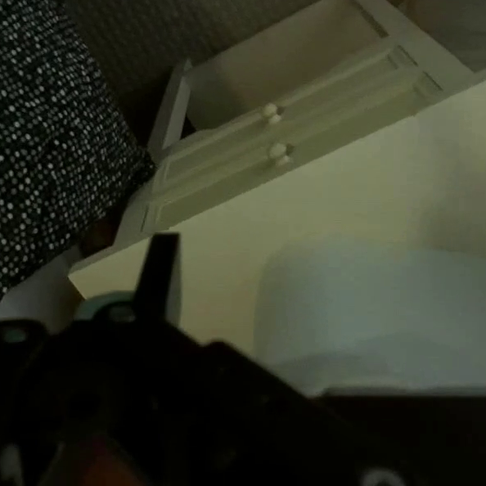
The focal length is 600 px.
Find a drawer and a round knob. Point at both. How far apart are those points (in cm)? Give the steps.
Drawer: pixel (363, 74), depth ≈ 62.3 cm
Round knob: pixel (272, 112), depth ≈ 63.2 cm
Gap in the image plane ≈ 10.1 cm
Depth gap = 63.2 − 62.3 = 0.9 cm
Straight-line distance = √(gap in the image plane² + depth gap²) = √(10.1² + 0.9²) = 10.1 cm
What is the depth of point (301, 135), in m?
0.58
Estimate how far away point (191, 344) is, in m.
0.10
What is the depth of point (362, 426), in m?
0.09
